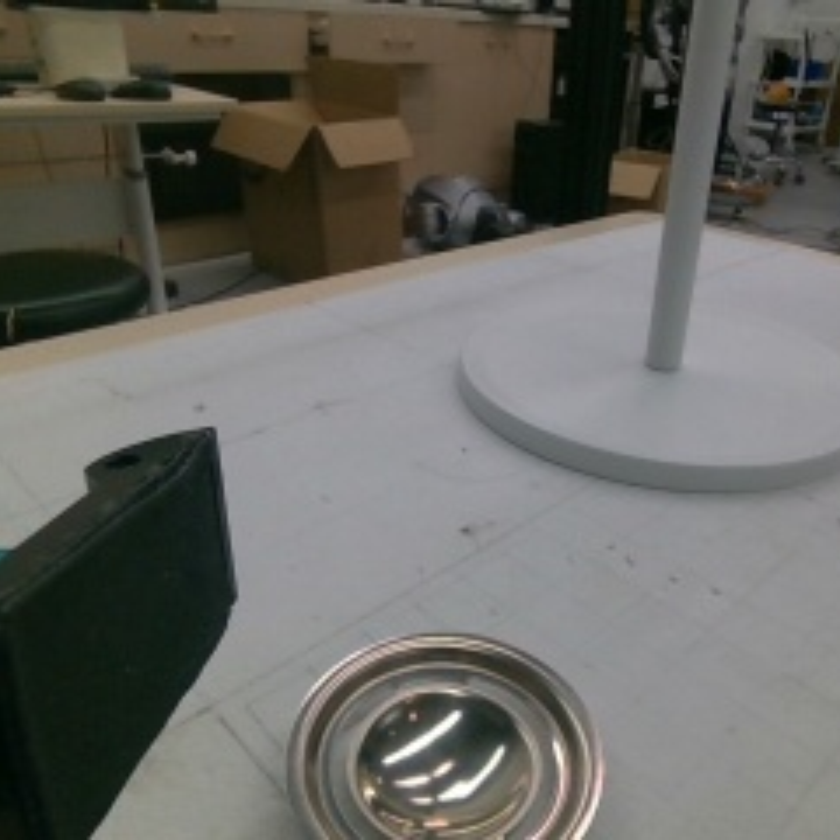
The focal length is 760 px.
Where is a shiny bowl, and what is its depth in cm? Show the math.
Location: (446, 750)
Opposite edges: (292, 736), (596, 736)
Size in pixels = 596 − 292 = 304 px
Real size ≈ 7.5 cm
Distance from the camera = focal length × real size / size in pixels = 760 × 7.5 / 304 = 18.8 cm
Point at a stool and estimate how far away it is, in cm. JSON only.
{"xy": [5, 299], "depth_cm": 102.0}
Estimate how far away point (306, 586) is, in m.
0.245
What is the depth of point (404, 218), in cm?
262.3
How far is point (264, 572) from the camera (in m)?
0.250
